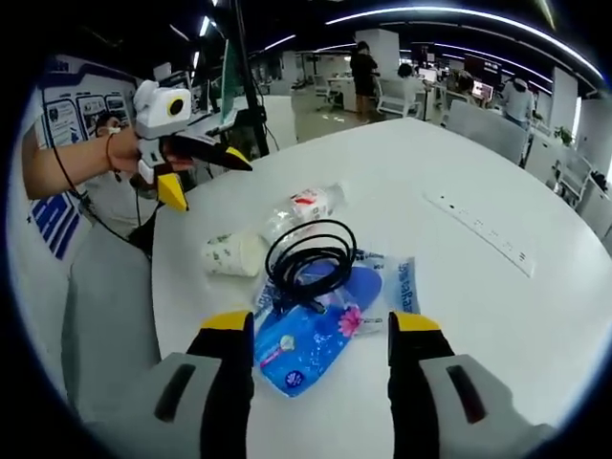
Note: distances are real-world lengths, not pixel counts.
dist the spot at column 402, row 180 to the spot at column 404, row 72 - 271 centimeters
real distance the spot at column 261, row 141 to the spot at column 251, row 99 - 16 centimeters
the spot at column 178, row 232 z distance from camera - 39 centimeters
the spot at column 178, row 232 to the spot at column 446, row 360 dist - 50 centimeters
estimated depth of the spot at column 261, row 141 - 67 centimeters
